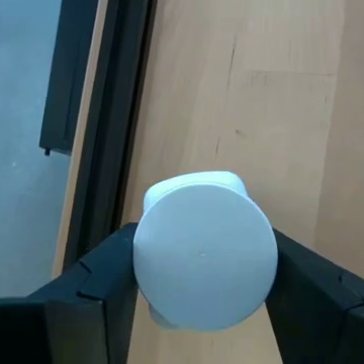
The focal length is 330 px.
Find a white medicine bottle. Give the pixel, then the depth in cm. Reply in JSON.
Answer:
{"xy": [203, 252], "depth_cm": 9.5}

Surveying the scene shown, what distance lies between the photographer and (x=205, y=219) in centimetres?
9.5

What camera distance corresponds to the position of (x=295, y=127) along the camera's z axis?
17.5cm

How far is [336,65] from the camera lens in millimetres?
173

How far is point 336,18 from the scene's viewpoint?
175 millimetres

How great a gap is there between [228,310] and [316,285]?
0.03 metres

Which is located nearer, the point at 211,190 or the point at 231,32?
the point at 211,190

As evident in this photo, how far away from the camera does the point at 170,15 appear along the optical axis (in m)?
0.20

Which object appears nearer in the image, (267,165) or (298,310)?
(298,310)

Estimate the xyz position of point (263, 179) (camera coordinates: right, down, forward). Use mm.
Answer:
(43, -1, 176)

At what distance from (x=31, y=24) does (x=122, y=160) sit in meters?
1.00

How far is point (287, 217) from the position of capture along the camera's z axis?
0.17 m

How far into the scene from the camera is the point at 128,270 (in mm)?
71

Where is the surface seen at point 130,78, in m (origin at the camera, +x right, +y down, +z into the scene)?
(-0.030, -0.060, 0.189)

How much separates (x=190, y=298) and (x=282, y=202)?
0.10 m

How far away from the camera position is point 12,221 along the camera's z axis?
0.94m

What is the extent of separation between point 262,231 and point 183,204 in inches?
0.94
